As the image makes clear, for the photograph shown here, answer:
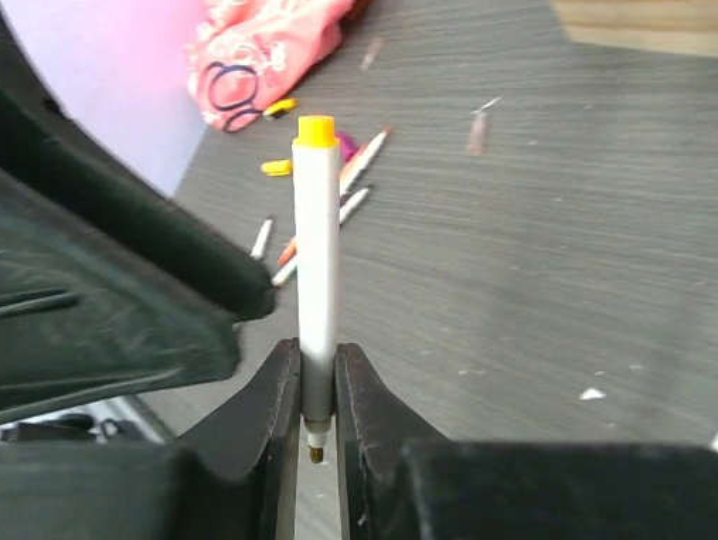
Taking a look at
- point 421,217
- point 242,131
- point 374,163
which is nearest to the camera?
point 421,217

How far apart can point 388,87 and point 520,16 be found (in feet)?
0.423

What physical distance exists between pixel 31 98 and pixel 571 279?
307 millimetres

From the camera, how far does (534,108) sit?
0.418 metres

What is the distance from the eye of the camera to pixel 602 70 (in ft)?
1.296

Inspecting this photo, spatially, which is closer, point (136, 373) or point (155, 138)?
point (136, 373)

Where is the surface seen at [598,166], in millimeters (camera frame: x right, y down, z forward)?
(154, -67, 369)

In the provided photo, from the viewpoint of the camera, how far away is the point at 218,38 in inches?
25.74

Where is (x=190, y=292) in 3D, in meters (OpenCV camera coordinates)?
(-0.036, 0.005, 0.116)

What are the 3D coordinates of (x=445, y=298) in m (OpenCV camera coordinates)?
(0.061, 0.020, 0.403)

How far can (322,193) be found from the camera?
0.383ft

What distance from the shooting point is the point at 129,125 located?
2.399 feet

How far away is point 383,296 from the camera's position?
440 mm

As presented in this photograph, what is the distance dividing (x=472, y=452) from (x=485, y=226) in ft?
1.256

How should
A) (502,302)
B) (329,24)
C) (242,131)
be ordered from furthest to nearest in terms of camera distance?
(242,131), (329,24), (502,302)

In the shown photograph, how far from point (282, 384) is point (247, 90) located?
588mm

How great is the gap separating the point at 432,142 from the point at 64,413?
0.403 m

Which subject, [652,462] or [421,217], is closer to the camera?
[652,462]

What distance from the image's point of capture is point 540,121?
1.348 feet

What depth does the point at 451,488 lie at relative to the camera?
33 mm

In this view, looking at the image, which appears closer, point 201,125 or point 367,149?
point 367,149

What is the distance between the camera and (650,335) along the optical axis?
0.311 meters

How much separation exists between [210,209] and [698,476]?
0.657 metres
